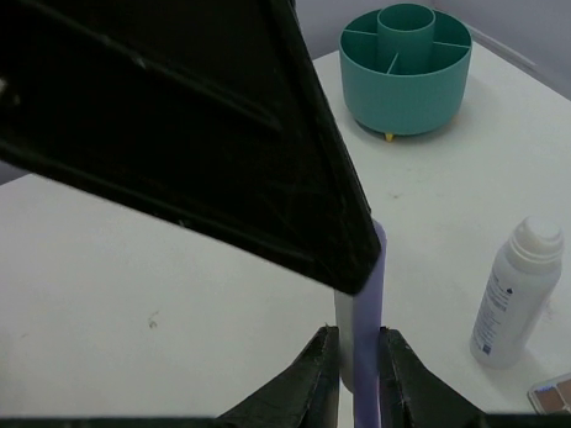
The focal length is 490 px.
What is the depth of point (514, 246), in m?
0.303
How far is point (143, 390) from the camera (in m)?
0.403
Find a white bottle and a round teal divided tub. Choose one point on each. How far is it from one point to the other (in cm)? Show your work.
White bottle: pixel (528, 263), depth: about 29.8 cm
Round teal divided tub: pixel (405, 51), depth: about 51.5 cm
Offset in the image plane: about 23.5 cm
Depth offset = 51.5 - 29.8 = 21.7 cm
Straight-line distance = sqrt(offset in the image plane^2 + depth offset^2) = sqrt(23.5^2 + 21.7^2) = 32.0 cm
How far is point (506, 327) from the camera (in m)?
0.353
